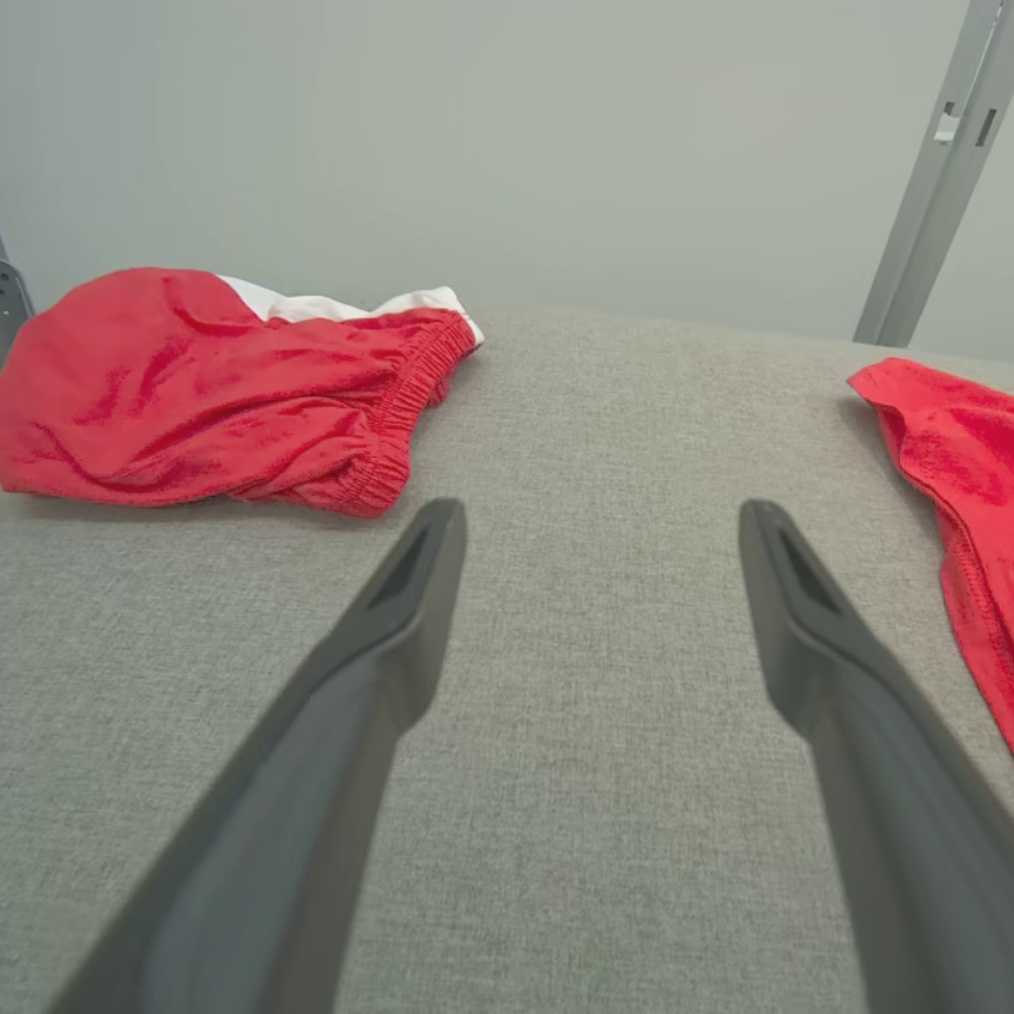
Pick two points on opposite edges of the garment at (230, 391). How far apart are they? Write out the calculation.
True size ≈ 18.0 cm
Edges: (0, 376), (426, 405)
Size in pixels = √((426 - 0)² + (405 - 376)²) = 427 px
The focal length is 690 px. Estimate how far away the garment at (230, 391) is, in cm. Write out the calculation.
Distance = focal length × true size / size in pixels = 690 × 18.0 / 427 = 29.1 cm
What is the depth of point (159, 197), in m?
0.710
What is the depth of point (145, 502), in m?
0.261
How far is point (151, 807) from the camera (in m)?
0.186
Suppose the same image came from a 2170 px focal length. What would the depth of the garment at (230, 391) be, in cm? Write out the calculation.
Distance = focal length × true size / size in pixels = 2170 × 18.0 / 427 = 91.5 cm
